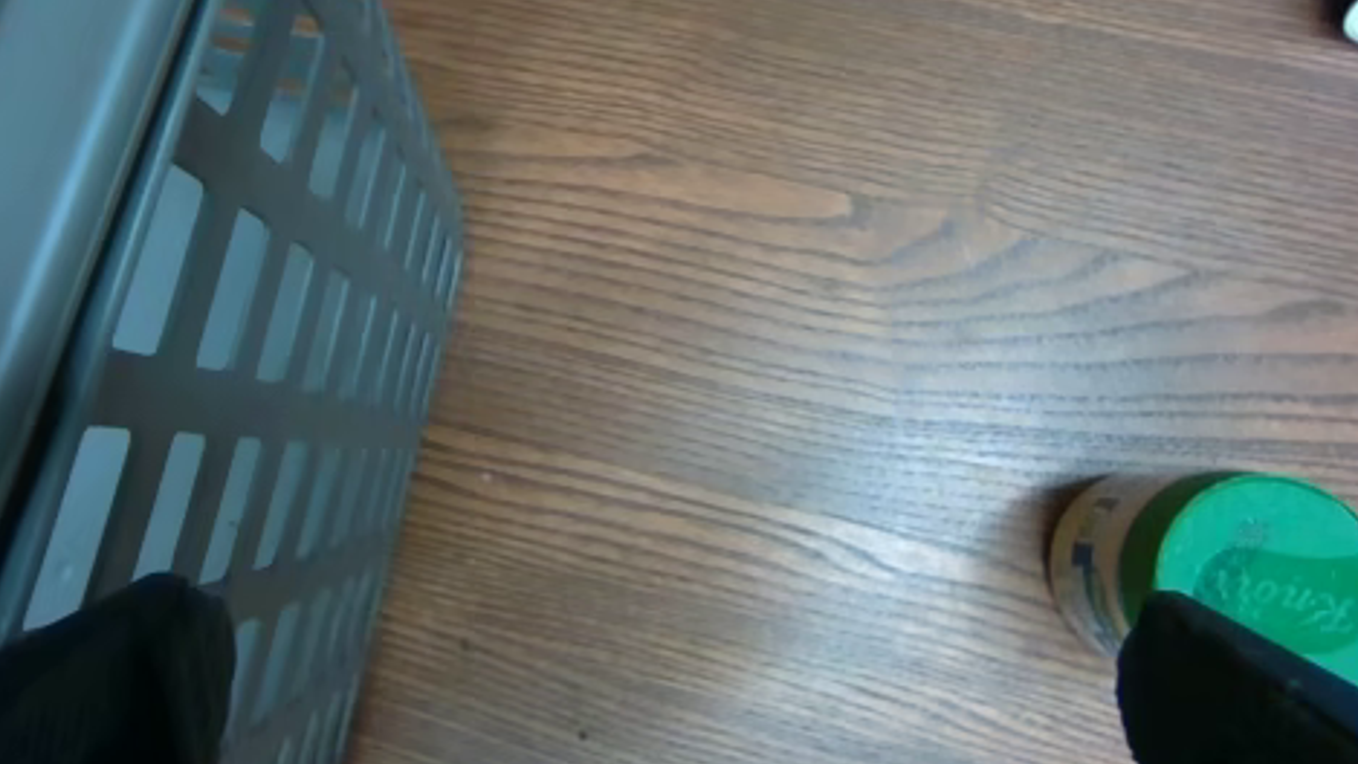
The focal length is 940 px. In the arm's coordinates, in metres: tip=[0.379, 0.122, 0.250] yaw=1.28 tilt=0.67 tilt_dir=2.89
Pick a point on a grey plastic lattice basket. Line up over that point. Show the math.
Grey plastic lattice basket: pixel (97, 235)
Where the gripper would land: (682, 540)
Offset right in the picture ~ -0.049 m
Offset up in the picture ~ 0.036 m
Picture right, in the arm's axes = (cos(yaw), sin(yaw)) = (cos(1.28), sin(1.28)) = (0.287, 0.958)
Picture up, in the arm's axes = (-sin(yaw), cos(yaw)) = (-0.958, 0.287)
Move = offset right * picture right + offset up * picture up = -0.049 * (0.287, 0.958) + 0.036 * (-0.958, 0.287) = (-0.049, -0.037) m
New position = tip + move = (0.379, 0.122) + (-0.049, -0.037) = (0.330, 0.085) m
Distance to move = sqrt((-0.049)**2 + (-0.037)**2) = 0.061 m
Lined up before the move (within 0.02 m)? 0.061 >= 0.02, so no
